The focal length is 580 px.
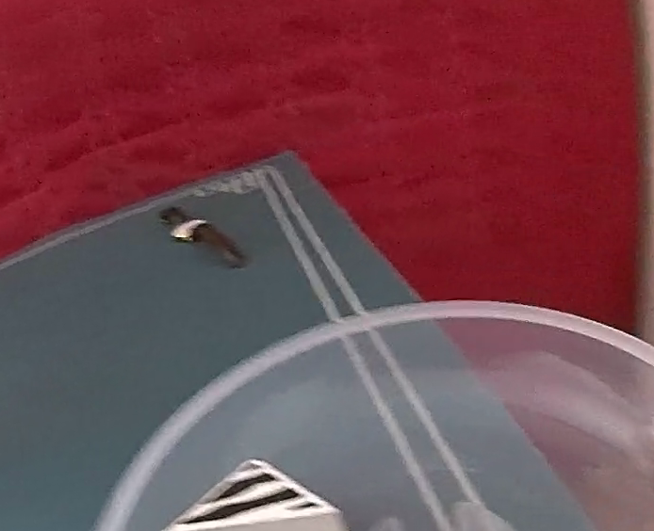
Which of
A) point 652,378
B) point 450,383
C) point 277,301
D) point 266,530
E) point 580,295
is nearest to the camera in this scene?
point 266,530

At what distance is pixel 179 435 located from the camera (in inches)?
8.35

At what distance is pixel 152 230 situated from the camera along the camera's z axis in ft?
1.796

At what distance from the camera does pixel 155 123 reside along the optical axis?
632mm

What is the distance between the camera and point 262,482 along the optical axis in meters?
0.183

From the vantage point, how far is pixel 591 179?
0.764 metres

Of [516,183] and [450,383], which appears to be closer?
[450,383]

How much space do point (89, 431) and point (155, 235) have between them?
27.0cm

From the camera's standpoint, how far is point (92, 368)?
345 millimetres

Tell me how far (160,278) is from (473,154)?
44.0cm

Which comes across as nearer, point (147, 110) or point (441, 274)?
point (147, 110)

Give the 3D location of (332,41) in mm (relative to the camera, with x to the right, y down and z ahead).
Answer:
(1, -260, 636)

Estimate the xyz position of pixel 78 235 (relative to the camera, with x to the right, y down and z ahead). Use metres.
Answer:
(-0.272, -0.045, 0.603)

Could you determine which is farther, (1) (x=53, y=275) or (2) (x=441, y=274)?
(2) (x=441, y=274)

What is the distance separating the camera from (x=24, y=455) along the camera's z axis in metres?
0.282

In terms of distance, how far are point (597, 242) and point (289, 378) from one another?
706mm

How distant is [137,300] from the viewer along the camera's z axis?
1.356ft

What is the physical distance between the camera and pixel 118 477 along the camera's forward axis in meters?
0.248

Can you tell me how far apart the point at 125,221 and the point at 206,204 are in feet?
0.316

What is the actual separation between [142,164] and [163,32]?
154mm

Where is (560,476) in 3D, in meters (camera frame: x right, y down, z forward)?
(0.087, 0.076, 0.193)

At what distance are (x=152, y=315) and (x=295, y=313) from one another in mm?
110

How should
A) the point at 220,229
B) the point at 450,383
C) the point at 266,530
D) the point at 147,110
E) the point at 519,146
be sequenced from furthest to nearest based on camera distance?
the point at 519,146
the point at 147,110
the point at 220,229
the point at 450,383
the point at 266,530
